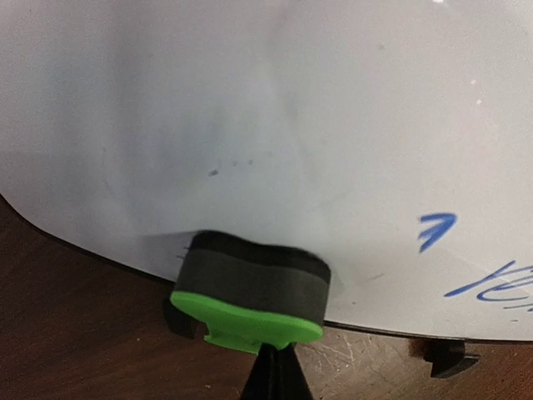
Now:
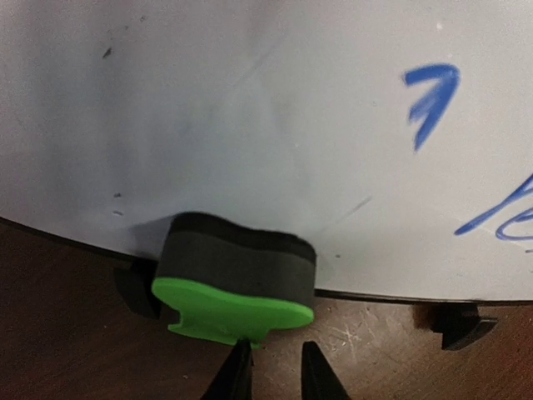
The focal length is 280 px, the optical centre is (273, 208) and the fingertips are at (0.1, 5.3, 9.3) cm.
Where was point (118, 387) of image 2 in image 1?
[142, 392]
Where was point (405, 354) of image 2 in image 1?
[398, 378]
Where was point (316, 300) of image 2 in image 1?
[328, 329]
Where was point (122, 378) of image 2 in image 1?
[148, 385]
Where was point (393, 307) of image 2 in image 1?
[392, 338]
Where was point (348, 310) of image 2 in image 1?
[354, 339]
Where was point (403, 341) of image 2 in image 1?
[398, 367]
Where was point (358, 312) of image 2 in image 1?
[362, 340]
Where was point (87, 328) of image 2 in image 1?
[119, 340]
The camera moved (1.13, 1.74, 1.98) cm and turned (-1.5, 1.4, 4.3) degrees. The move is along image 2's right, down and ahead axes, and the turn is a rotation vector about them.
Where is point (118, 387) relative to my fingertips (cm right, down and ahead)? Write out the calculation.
Match in image 1: (142, 392)
Lens distortion: too large to triangulate
Estimated depth ≈ 12.4 cm
Right of the camera ≈ -9.1 cm
Down from the camera ≈ 10.4 cm
Offset = (right, down, depth) − fingertips = (-9.1, 10.4, 12.4) − (0.1, 5.3, 9.3) = (-9.2, 5.1, 3.1) cm
Is that point where the fingertips would close? no
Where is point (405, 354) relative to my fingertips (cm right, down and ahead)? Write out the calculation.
Match in image 1: (398, 378)
Lens distortion: too large to triangulate
Estimated depth ≈ 12.5 cm
Right of the camera ≈ 7.1 cm
Down from the camera ≈ 7.8 cm
Offset = (right, down, depth) − fingertips = (7.1, 7.8, 12.5) − (0.1, 5.3, 9.3) = (7.0, 2.5, 3.2) cm
Is that point where the fingertips would close? no
